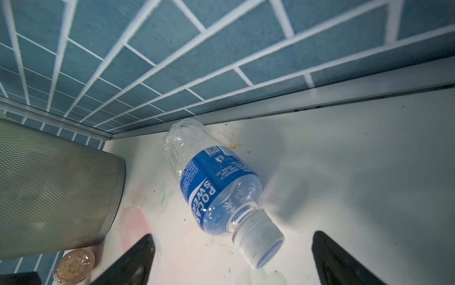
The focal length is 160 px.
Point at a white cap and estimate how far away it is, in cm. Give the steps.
Location: (258, 238)
Opposite edges: (241, 252), (275, 225)
Size in the image = sqrt((275 - 241)**2 + (252 - 225)**2) = 43 px
Actual size ~ 2.9 cm
Depth = focal length * actual size / size in the image = 160 * 2.9 / 43 = 10.8 cm
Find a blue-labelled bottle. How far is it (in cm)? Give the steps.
Location: (220, 184)
Opposite edges: (190, 209), (257, 175)
Size in the image = sqrt((257 - 190)**2 + (209 - 175)**2) = 75 px
Actual size ~ 5.9 cm
Depth = focal length * actual size / size in the image = 160 * 5.9 / 75 = 12.6 cm
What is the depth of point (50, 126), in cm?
53.8
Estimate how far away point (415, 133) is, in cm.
10.8
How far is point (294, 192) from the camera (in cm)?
14.3
